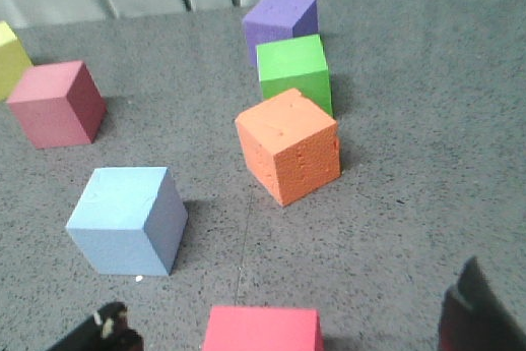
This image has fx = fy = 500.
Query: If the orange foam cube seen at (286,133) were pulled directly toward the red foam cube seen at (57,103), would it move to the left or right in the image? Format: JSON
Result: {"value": "left"}
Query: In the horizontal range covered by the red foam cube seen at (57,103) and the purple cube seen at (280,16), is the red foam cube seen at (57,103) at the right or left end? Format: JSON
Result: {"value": "left"}
